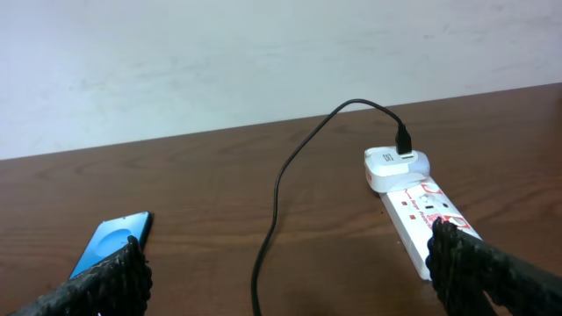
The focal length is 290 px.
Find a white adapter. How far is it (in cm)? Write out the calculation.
Location: (397, 171)
Opposite edges: (366, 172), (428, 163)
Apparent size = √((428 − 366)² + (172 − 163)²) = 63 px
True size ≈ 6.9 cm
Distance from the camera = focal length × true size ÷ apparent size = 290 × 6.9 ÷ 63 = 31.8 cm
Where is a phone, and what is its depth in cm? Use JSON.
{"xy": [108, 240], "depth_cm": 36.1}
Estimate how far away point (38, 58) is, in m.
0.574
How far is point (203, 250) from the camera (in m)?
0.333
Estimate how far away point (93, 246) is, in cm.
35.8
